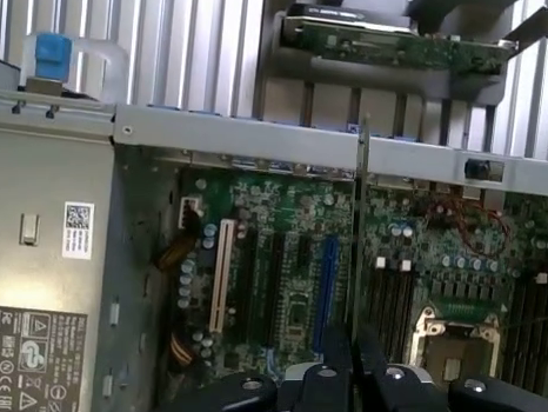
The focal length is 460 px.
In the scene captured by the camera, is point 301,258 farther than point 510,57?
Yes

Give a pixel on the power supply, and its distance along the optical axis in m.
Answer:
(26, 312), 0.220 m

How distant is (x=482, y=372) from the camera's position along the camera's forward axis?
1.249 feet

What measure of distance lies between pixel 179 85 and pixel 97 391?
0.239 m

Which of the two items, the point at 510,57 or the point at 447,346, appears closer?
the point at 510,57

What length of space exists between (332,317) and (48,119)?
255 mm

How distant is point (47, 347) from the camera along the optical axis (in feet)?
0.726

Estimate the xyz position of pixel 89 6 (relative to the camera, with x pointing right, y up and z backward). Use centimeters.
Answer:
(-14.3, 15.6, -37.4)

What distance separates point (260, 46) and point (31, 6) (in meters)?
0.179

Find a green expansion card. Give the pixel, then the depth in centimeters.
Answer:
[396, 44], 31.4 centimeters

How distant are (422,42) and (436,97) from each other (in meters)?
0.089

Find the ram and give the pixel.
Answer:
(360, 228)

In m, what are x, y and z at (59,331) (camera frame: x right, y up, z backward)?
(-0.099, -0.058, -0.221)

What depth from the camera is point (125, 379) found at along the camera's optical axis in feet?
0.943

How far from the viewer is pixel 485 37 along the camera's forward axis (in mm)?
376

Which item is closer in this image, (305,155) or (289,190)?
(305,155)

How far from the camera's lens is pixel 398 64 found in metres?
0.352

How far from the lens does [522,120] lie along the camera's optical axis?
1.271 ft

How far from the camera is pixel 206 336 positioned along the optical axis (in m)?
0.373

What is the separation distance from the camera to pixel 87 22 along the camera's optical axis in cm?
37.5
